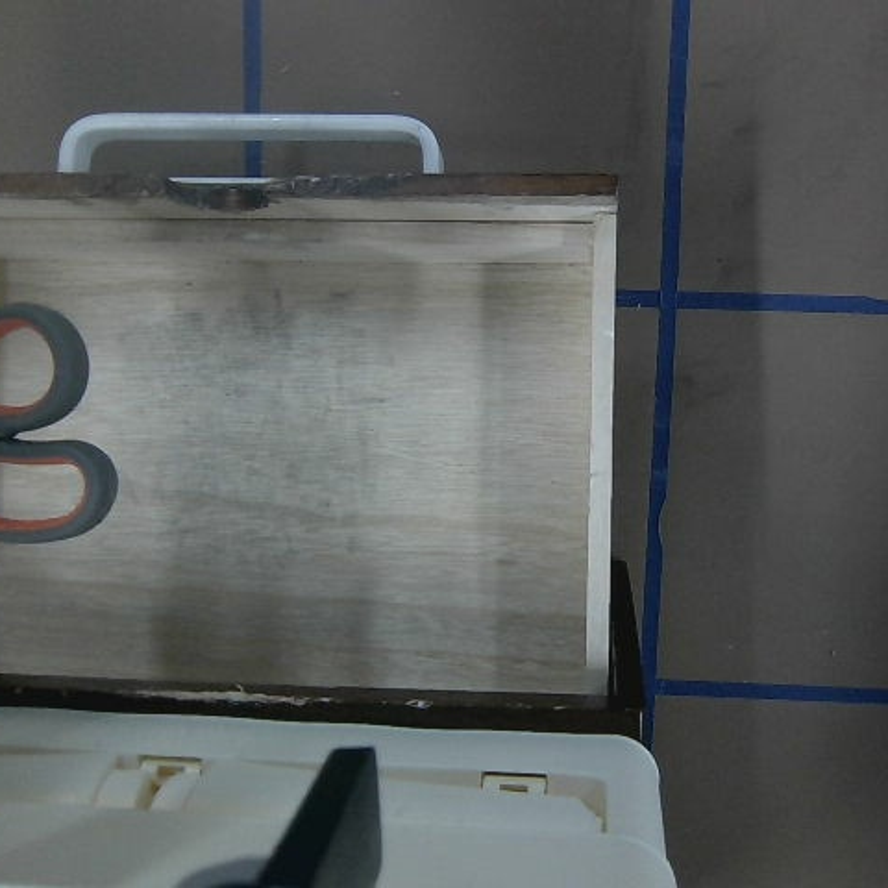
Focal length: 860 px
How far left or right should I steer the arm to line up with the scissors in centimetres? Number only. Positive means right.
-19.4
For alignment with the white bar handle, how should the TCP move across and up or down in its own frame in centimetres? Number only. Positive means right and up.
[-21.7, 17.0]
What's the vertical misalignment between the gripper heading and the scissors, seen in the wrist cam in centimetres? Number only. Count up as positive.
5.4
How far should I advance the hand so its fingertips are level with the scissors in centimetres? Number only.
11.6
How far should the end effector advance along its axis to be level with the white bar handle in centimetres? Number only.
22.0
